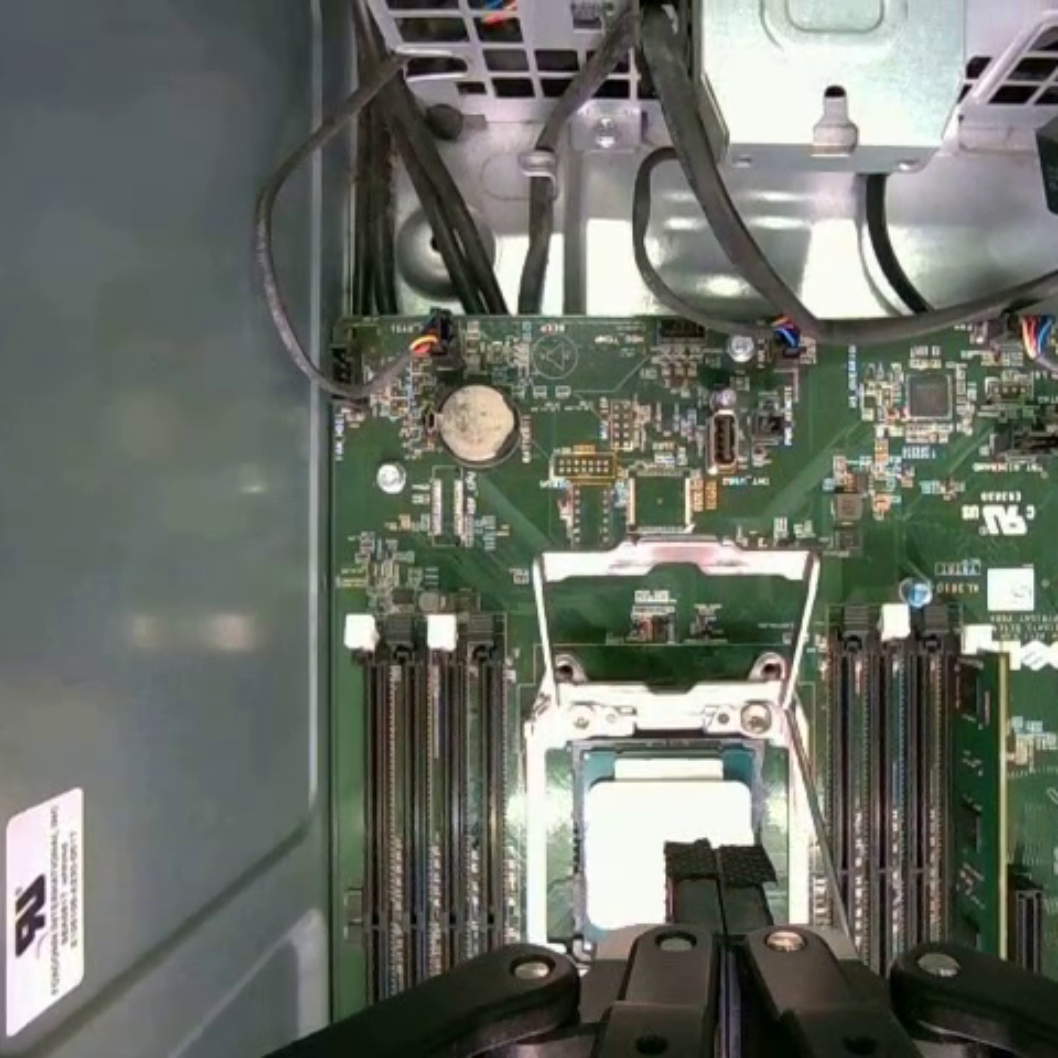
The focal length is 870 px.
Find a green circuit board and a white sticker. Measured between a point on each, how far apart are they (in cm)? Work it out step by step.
Green circuit board: at (616, 441), depth ≈ 23.7 cm
White sticker: at (47, 909), depth ≈ 12.5 cm
Offset in the image plane ≈ 11.1 cm
Depth offset = 23.7 − 12.5 = 11.2 cm
Total distance = √(offset in the image plane² + depth offset²) = √(11.1² + 11.2²) = 15.8 cm
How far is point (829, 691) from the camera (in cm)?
23.6
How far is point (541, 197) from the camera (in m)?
0.251
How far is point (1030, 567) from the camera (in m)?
0.239
